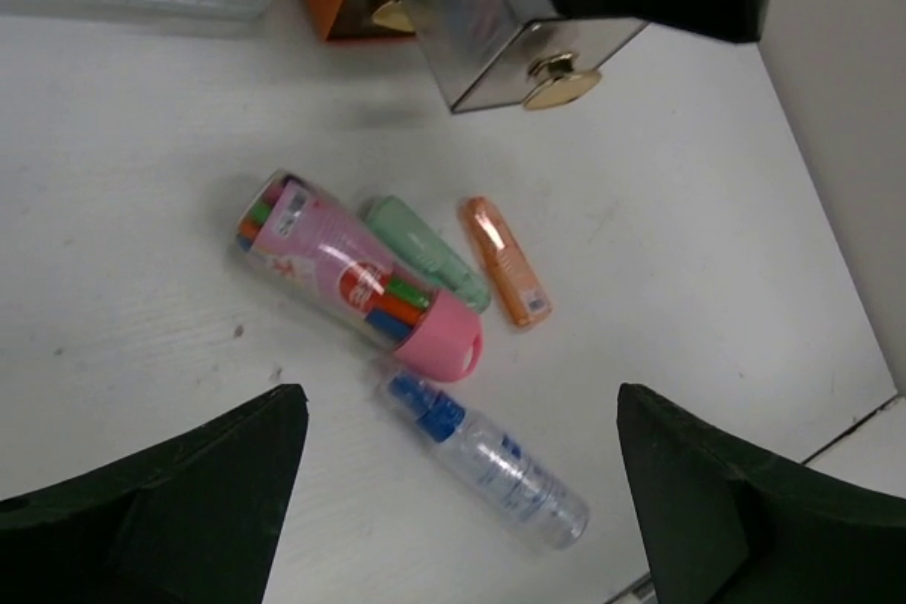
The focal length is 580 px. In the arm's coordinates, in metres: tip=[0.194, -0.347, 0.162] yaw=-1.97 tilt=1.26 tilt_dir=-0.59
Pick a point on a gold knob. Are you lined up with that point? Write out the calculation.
Gold knob: at (560, 85)
Where the gripper would land if lowered straight down: (307, 456)
Error right in the picture ≈ 0.071 m
Error up in the picture ≈ 0.157 m
Picture right, in the arm's axes = (cos(yaw), sin(yaw)) = (cos(-1.97), sin(-1.97)) = (-0.389, -0.921)
Picture up, in the arm's axes = (-sin(yaw), cos(yaw)) = (0.921, -0.389)
Move = error right * picture right + error up * picture up = 0.071 * (-0.389, -0.921) + 0.157 * (0.921, -0.389) = (0.117, -0.126) m
Goal = tip + move = (0.194, -0.347) + (0.117, -0.126) = (0.311, -0.473) m
Length of the move = sqrt(0.117^2 + (-0.126)^2) = 0.172 m
Lined up (within 0.02 m)? 0.172 >= 0.02, so no
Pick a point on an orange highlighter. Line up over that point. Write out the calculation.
Orange highlighter: at (527, 302)
Where the gripper would land if lowered straight down: (307, 456)
Error right in the picture ≈ 0.119 m
Error up in the picture ≈ 0.095 m
Picture right, in the arm's axes = (cos(yaw), sin(yaw)) = (cos(-1.97), sin(-1.97)) = (-0.389, -0.921)
Picture up, in the arm's axes = (-sin(yaw), cos(yaw)) = (0.921, -0.389)
Move = error right * picture right + error up * picture up = 0.119 * (-0.389, -0.921) + 0.095 * (0.921, -0.389) = (0.041, -0.147) m
Goal = tip + move = (0.194, -0.347) + (0.041, -0.147) = (0.235, -0.494) m
Length of the move = sqrt(0.041^2 + (-0.147)^2) = 0.153 m
Already lined up (within 0.02 m)? 0.153 >= 0.02, so no
